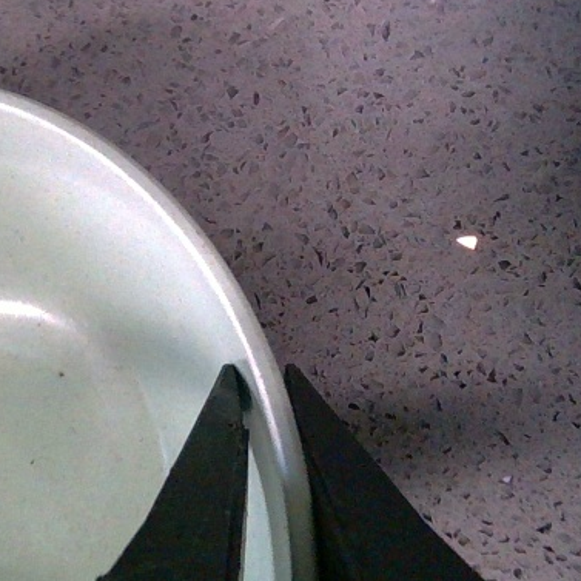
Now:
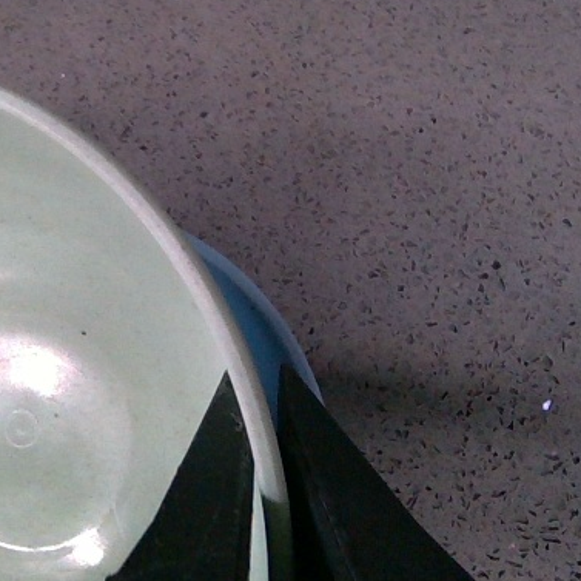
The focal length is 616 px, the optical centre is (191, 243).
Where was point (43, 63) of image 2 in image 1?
out of view
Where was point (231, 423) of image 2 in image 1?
on the gripper
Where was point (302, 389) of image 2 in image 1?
on the gripper
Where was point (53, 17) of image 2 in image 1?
out of view
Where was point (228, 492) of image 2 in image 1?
on the gripper
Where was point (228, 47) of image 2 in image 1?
out of view
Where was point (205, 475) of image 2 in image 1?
on the gripper
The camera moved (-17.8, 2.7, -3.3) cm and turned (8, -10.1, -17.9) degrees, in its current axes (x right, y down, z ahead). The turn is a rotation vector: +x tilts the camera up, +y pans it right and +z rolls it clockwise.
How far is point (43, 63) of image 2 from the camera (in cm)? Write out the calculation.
Match in image 1: out of view, so can't triangulate
Estimated depth ≈ 23.0 cm
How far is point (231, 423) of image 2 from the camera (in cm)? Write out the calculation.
Match in image 1: it moves with the camera, so can't triangulate
Estimated depth ≈ 8.1 cm
